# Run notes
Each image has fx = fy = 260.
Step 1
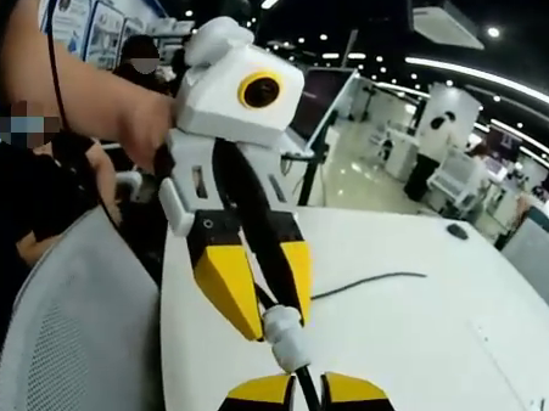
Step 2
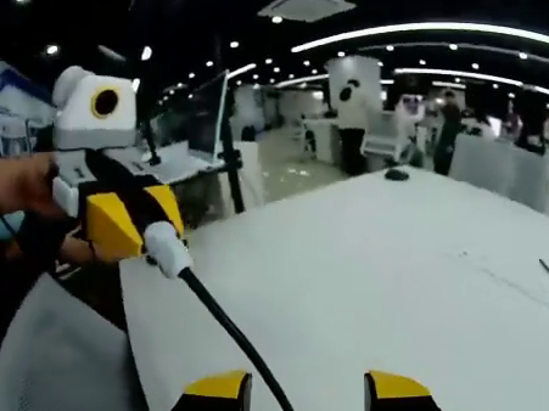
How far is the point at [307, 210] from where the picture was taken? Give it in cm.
That's 69.1 centimetres.

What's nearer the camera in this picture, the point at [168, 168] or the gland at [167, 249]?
Going with the gland at [167, 249].

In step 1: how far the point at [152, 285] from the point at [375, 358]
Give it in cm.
~36.1 centimetres

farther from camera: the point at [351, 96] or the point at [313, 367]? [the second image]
My answer is the point at [351, 96].

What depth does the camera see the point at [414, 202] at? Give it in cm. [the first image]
Estimated at 314.8 centimetres.

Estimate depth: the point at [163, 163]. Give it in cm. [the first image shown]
Its depth is about 15.5 centimetres.

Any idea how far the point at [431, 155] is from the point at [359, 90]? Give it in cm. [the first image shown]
Looks like 318.3 centimetres.

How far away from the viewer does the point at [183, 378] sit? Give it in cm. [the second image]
The camera is 24.8 centimetres from the point at [183, 378].

